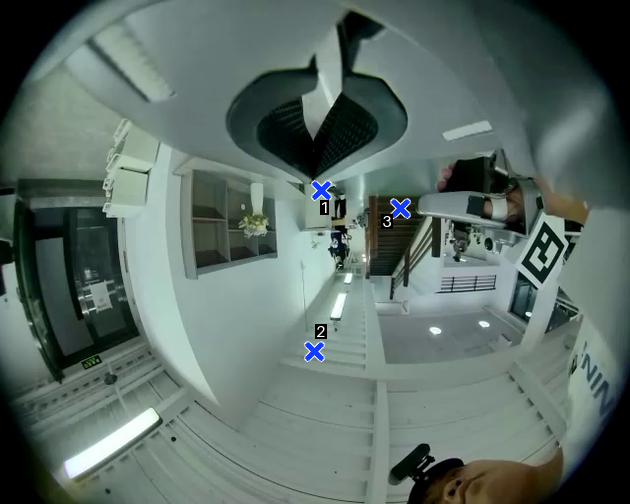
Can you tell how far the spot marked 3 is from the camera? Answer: 10.0 ft
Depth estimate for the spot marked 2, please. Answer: 7.0 ft
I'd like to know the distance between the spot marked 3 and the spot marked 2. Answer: 11.2 ft
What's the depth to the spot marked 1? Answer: 6.3 ft
